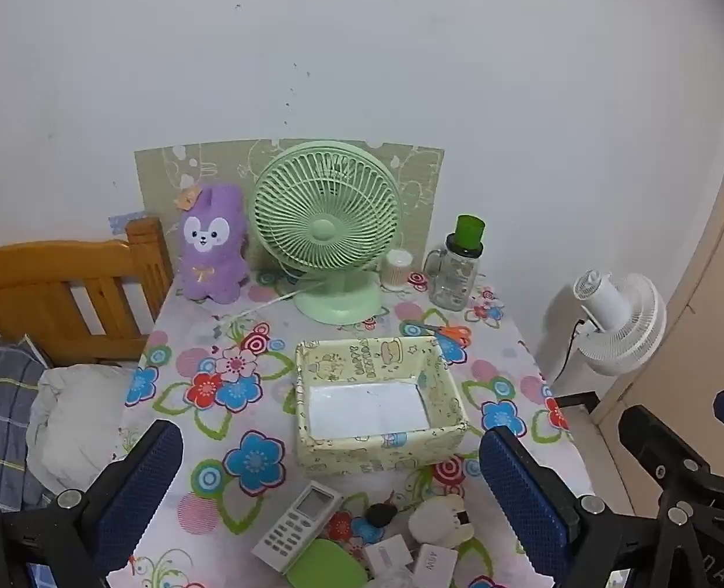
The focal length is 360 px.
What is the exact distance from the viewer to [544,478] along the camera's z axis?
7.8cm

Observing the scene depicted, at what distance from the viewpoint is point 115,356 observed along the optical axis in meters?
0.782

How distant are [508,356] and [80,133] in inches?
36.88

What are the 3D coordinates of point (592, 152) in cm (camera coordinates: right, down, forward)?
(55.8, -34.6, 68.1)

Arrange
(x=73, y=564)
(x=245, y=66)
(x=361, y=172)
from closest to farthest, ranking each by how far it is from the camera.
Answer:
(x=73, y=564) < (x=361, y=172) < (x=245, y=66)

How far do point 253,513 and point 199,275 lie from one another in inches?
17.08

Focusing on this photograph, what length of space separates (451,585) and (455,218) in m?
0.680

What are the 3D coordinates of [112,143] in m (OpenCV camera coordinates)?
(-0.469, -0.304, 0.523)

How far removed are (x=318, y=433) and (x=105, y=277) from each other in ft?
1.971

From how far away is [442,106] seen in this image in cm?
60.1

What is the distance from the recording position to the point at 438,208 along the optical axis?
0.737 metres

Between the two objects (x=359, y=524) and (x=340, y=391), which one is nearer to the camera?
(x=359, y=524)

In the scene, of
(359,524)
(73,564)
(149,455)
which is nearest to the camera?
(73,564)

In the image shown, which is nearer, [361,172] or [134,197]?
[361,172]

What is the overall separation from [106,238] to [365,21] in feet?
2.239

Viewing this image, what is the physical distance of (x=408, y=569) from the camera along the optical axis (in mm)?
325

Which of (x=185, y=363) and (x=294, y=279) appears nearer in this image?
(x=185, y=363)

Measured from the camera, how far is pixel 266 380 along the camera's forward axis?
1.737ft

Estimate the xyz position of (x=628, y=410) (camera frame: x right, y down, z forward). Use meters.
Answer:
(0.116, 0.046, 0.116)

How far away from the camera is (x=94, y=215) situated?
23.57 inches

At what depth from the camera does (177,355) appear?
21.34 inches

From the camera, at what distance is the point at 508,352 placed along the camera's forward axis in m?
0.631

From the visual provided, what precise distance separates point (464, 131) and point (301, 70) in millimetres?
328
